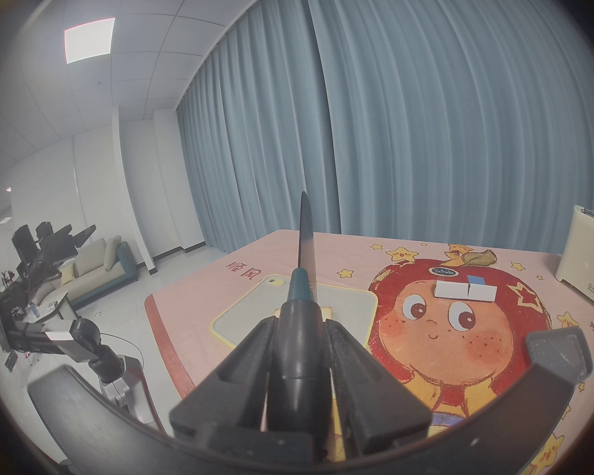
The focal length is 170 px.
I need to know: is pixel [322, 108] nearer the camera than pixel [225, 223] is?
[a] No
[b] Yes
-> b
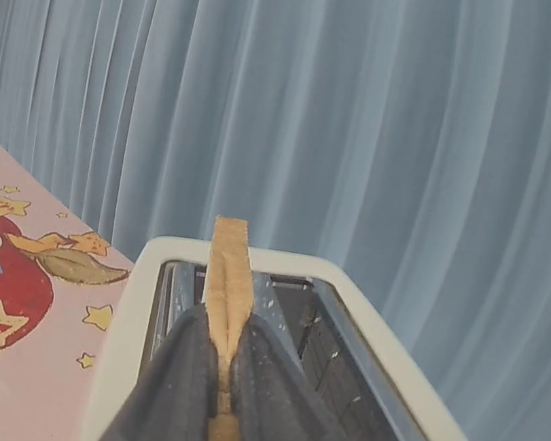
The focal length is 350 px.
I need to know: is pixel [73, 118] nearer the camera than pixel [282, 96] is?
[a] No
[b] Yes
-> a
